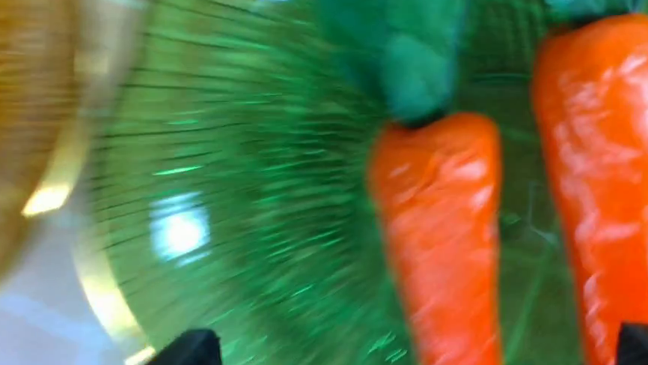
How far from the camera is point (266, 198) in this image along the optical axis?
22.0 cm

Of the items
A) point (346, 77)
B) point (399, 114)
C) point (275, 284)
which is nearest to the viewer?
point (399, 114)

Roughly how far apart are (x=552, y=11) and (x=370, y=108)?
0.060 meters

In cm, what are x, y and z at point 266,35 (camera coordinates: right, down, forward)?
(-1.6, -4.1, 19.6)

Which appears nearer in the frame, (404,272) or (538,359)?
(404,272)

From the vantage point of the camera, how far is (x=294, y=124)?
0.695 feet

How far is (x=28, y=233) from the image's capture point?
232 millimetres

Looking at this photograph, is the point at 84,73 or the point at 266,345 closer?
the point at 84,73

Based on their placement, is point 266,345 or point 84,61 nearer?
point 84,61

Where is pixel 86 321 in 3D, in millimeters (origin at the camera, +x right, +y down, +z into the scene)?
(-81, 48, 244)

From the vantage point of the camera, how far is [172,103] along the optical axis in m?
0.203

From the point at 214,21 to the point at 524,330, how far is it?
0.451 feet

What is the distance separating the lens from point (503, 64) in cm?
19.8

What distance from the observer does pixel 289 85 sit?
0.205 m

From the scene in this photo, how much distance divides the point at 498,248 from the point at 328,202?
0.057 metres

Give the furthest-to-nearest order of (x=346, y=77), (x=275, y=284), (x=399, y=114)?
(x=275, y=284) > (x=346, y=77) > (x=399, y=114)

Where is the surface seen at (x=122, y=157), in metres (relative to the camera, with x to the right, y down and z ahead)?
(-0.060, -0.007, 0.211)

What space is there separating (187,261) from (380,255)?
0.061m

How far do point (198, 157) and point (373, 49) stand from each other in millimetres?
65

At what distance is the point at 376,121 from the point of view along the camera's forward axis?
21.1 centimetres

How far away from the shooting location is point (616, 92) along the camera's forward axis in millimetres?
161

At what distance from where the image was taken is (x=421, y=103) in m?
0.174

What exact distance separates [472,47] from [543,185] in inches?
1.93
